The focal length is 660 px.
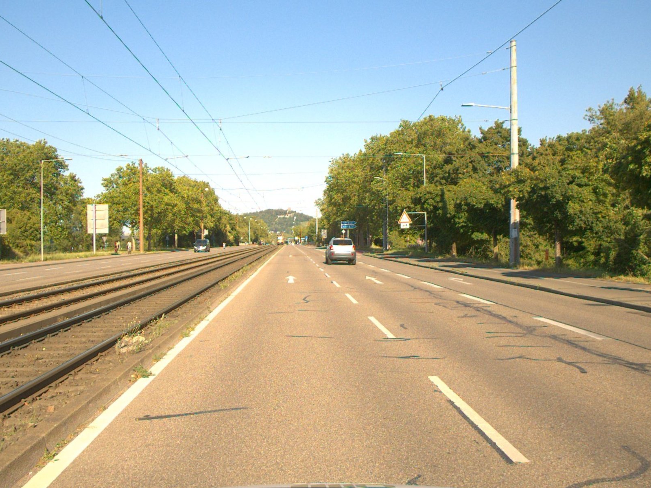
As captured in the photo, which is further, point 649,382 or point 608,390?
point 649,382

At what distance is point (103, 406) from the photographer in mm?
5935

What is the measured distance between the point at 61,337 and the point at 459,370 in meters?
7.10

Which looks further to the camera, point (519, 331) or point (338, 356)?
point (519, 331)

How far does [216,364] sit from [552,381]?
3967 millimetres

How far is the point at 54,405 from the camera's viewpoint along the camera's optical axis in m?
6.14

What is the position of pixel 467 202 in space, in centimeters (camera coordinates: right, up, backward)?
(819, 227, -3804)

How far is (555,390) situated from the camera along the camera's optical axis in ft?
22.5

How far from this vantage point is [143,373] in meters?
7.36

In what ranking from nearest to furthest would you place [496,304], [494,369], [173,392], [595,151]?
[173,392]
[494,369]
[496,304]
[595,151]

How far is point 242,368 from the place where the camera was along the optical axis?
7.86 metres

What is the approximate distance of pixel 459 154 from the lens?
7203 cm

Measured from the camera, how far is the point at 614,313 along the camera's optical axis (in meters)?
14.5

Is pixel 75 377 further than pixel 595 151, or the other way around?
pixel 595 151

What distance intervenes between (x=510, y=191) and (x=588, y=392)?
77.3 ft

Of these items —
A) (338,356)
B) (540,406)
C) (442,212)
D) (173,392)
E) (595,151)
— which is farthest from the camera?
(442,212)

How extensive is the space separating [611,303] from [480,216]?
2211 centimetres

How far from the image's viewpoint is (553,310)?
14847 mm

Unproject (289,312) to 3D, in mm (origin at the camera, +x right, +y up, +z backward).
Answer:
(-779, -1406, -14030)

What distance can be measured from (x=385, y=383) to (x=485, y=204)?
104ft

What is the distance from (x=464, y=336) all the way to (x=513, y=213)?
25.8m

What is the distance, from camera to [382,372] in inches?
306

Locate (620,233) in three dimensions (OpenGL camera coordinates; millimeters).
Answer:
(12594, 442, -28425)
